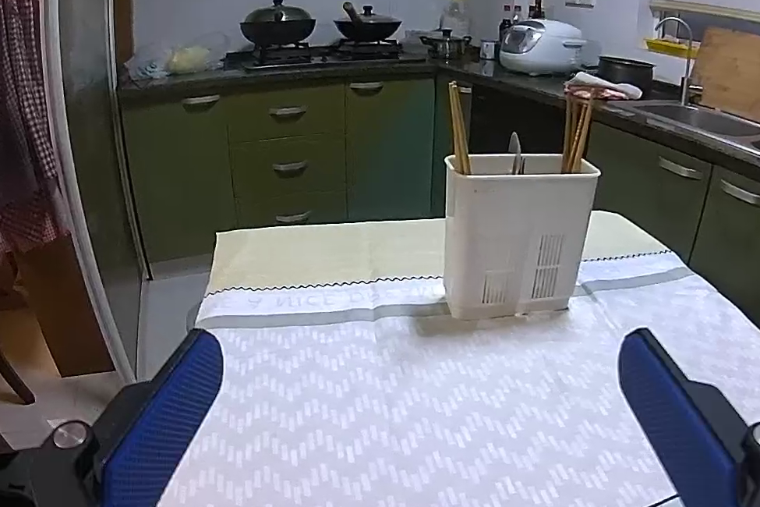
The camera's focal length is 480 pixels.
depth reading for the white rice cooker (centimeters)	165
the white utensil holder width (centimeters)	14
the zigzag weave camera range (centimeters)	34
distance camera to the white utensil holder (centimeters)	45
